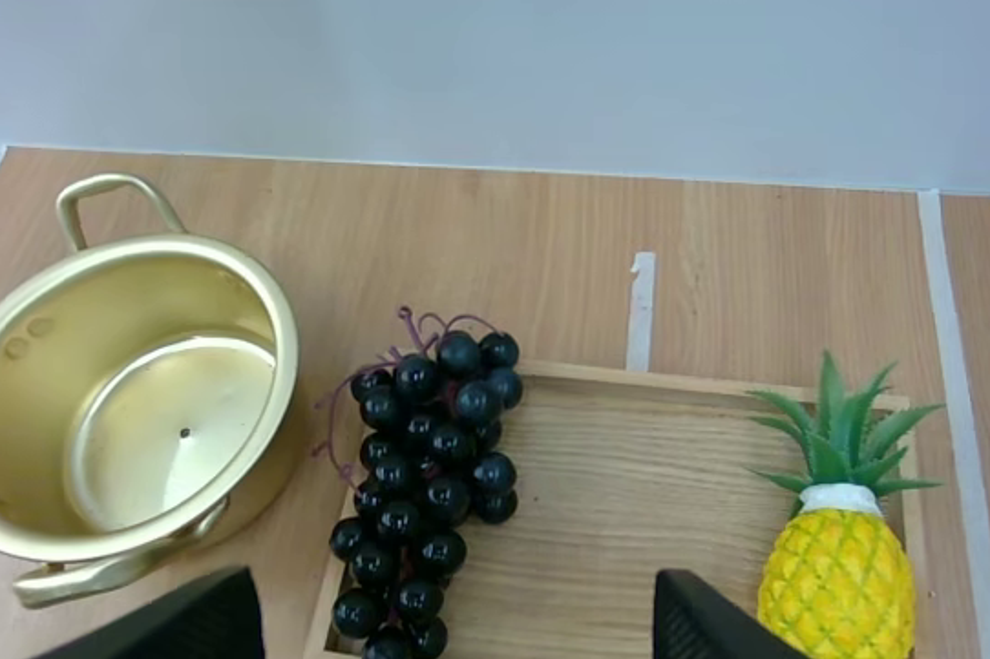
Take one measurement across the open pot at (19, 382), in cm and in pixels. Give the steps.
Real span ≈ 16.3 cm
Opposite edges: (29, 559), (233, 247)
Span in pixels = √((233 - 29)² + (559 - 247)²) = 373 px
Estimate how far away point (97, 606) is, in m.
0.345
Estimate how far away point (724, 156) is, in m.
0.420
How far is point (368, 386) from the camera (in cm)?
33.8
